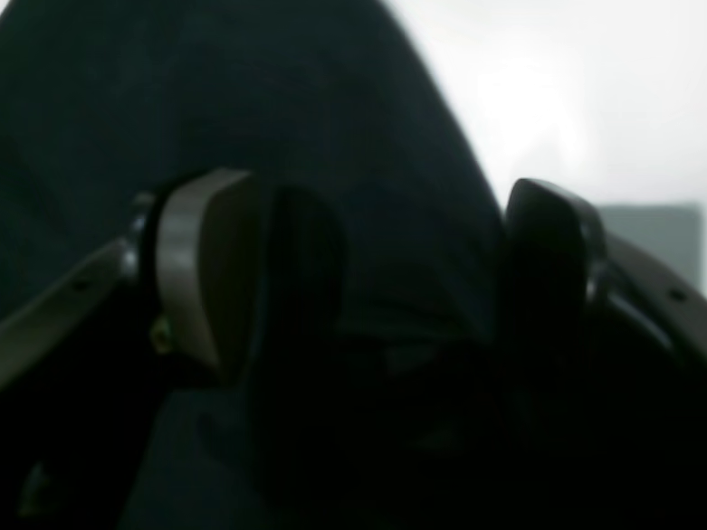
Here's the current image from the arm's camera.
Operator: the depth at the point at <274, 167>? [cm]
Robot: 12.7 cm
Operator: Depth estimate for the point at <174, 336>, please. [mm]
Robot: 85 mm
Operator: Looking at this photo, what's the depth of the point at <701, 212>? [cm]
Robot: 10.5 cm
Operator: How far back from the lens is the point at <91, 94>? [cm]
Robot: 14.6 cm
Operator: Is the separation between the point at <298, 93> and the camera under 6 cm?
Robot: No
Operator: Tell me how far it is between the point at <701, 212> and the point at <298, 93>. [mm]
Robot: 96 mm
